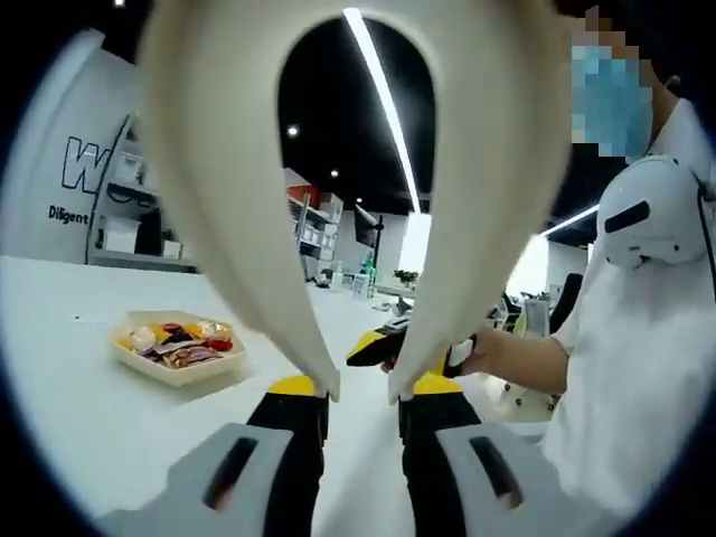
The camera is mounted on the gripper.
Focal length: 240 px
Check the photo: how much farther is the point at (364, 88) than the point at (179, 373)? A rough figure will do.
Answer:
2.0 m.
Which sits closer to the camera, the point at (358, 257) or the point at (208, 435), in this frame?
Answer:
The point at (208, 435).
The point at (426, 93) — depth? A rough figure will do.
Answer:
2.0 m.
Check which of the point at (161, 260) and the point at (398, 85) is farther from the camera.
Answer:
The point at (398, 85).
